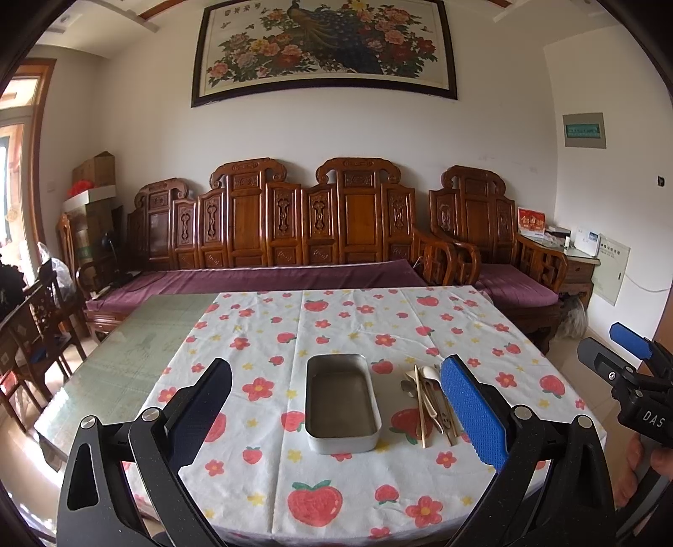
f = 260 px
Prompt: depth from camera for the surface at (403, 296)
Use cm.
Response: ~89 centimetres

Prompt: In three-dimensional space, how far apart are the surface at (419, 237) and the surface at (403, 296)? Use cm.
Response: ~62 centimetres

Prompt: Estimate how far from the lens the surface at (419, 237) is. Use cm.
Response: ~138 centimetres

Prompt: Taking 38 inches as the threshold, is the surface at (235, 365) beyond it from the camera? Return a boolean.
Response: false

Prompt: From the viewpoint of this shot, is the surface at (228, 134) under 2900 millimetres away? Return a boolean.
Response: true

